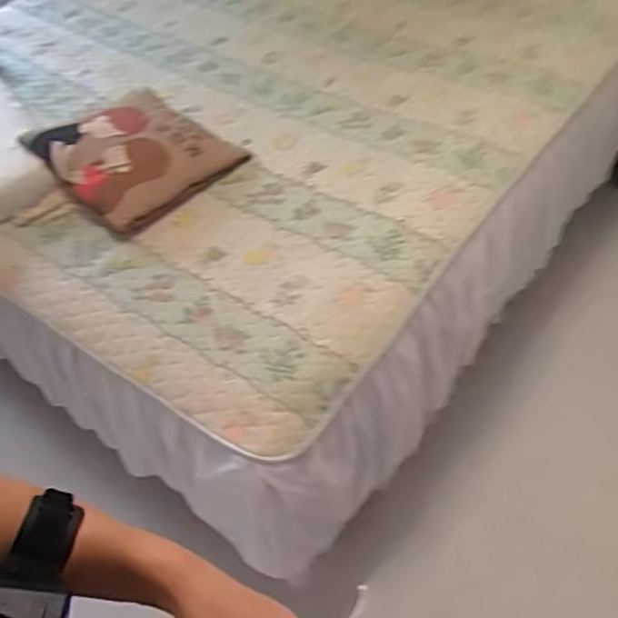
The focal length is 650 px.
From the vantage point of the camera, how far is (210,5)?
75.48 inches

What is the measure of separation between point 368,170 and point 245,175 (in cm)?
27.2

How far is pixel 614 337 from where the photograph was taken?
168.0 centimetres

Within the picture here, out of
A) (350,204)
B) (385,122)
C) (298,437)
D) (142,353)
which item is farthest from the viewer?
(385,122)

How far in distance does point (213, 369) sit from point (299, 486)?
241 mm

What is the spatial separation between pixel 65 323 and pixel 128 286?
0.135 m

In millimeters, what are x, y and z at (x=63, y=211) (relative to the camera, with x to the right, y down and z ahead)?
(-518, -206, 1376)

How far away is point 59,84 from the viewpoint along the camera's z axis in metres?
1.720

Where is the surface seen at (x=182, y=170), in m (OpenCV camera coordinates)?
(-0.273, -0.299, 1.408)

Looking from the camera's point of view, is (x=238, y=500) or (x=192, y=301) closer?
(x=238, y=500)

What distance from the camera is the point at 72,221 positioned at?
1369mm

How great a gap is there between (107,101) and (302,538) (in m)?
1.138

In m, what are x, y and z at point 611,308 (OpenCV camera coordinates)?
(0.795, -0.001, 1.718)

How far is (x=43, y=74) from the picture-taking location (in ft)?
5.761

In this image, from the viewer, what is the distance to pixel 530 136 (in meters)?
1.475

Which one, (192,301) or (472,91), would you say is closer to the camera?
(192,301)

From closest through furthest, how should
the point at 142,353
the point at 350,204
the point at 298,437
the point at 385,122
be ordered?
the point at 298,437, the point at 142,353, the point at 350,204, the point at 385,122

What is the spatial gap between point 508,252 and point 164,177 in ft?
2.436

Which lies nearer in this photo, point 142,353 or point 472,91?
point 142,353

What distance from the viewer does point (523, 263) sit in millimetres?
1478

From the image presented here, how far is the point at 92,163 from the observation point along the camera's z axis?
4.331ft

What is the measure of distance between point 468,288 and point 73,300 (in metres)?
0.769

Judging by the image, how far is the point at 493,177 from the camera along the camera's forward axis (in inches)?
54.29
